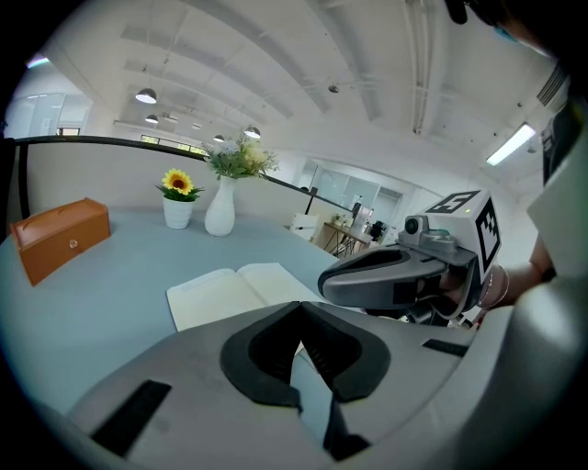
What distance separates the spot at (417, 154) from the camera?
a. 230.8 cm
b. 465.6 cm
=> a
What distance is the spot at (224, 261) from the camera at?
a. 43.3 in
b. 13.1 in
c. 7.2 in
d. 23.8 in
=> b
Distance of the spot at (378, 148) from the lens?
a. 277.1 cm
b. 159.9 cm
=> a
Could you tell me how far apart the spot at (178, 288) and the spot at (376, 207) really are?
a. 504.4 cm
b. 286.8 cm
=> a
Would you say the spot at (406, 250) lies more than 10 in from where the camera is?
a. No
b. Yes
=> a
